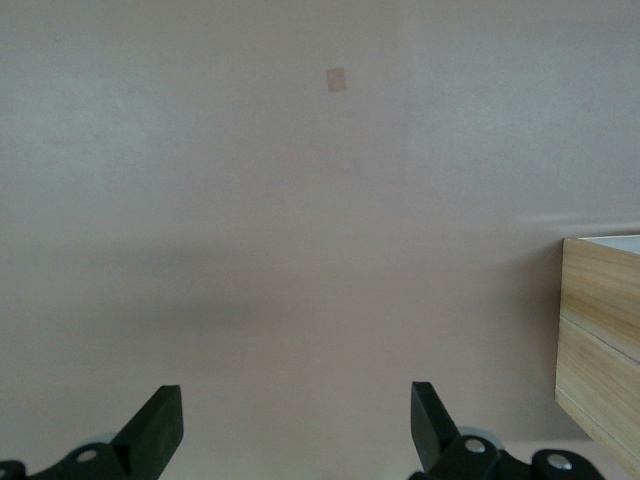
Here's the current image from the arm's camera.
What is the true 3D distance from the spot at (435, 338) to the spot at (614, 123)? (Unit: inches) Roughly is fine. 15 inches
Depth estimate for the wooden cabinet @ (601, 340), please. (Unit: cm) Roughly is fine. 48 centimetres
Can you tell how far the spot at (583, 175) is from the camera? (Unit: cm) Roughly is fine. 53 centimetres
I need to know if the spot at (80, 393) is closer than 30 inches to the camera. yep
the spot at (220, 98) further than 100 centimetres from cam nope
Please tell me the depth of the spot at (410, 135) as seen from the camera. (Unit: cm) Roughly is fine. 52 centimetres
